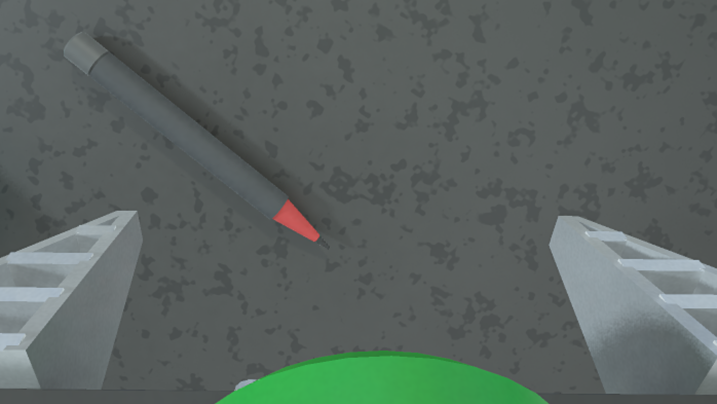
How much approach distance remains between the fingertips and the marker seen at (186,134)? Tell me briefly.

0.092 m or so.

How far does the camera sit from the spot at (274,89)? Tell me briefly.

Around 0.226 m.

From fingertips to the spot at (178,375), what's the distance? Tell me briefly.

0.175 m, roughly.

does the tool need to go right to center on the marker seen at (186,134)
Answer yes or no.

No

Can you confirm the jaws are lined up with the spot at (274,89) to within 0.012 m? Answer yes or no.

No

